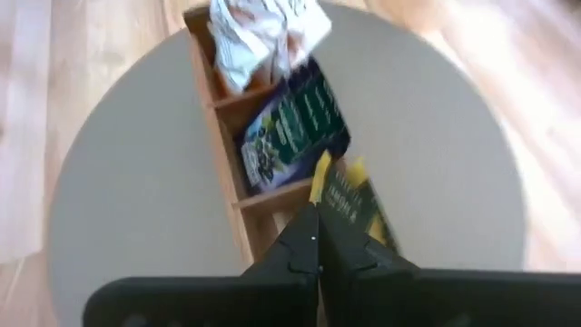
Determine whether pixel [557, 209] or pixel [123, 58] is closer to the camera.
pixel [557, 209]
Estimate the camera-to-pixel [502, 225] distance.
Pixel [502, 225] sits about 20.6 cm away.
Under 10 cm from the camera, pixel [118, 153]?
No
